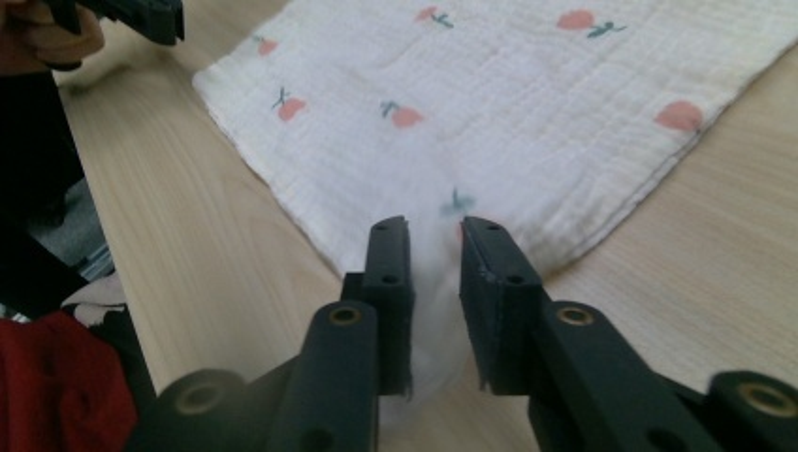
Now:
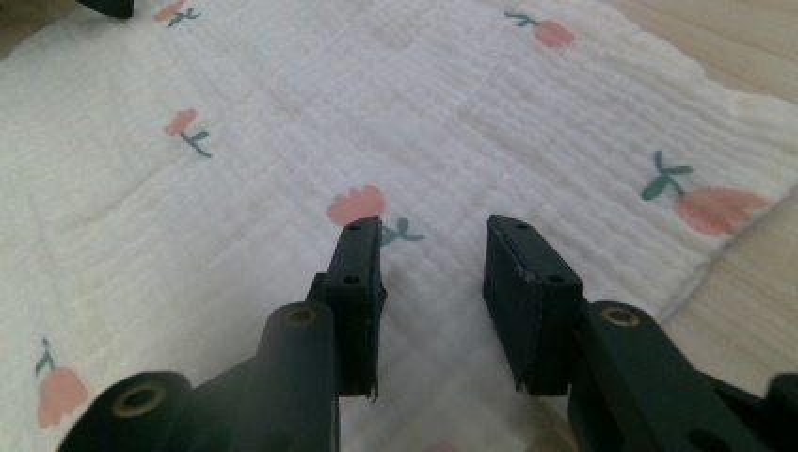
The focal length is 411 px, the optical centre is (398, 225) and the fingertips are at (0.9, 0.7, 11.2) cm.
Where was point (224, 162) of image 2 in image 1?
[462, 31]
